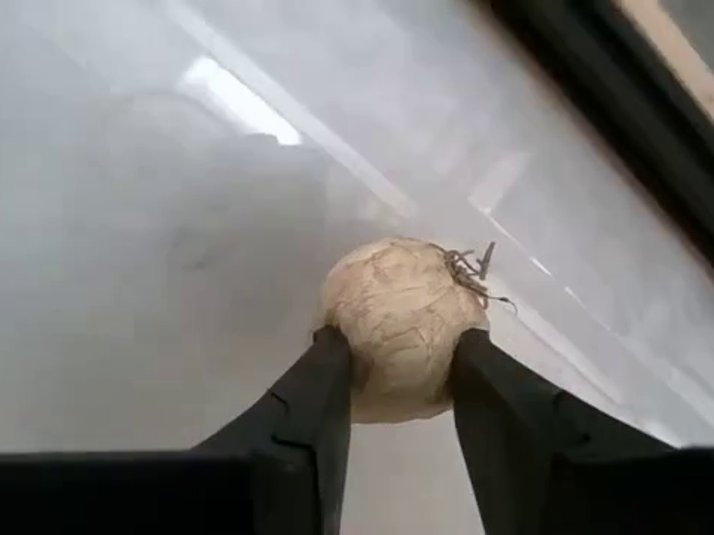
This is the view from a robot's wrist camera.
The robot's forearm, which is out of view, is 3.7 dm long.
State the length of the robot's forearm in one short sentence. The robot's forearm is 3.7 dm long.
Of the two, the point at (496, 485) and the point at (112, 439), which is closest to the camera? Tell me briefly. That would be the point at (496, 485).
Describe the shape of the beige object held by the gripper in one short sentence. It is roughly round, like a ball.
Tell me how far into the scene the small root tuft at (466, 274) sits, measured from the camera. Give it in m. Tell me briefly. The depth is 0.108 m.
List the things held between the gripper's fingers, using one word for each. Bulb
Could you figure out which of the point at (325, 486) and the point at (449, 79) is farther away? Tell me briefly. Looks like the point at (449, 79).
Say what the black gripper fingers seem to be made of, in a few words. Black plastic or rubber
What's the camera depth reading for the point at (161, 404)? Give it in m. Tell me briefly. The point at (161, 404) sits about 0.155 m away.
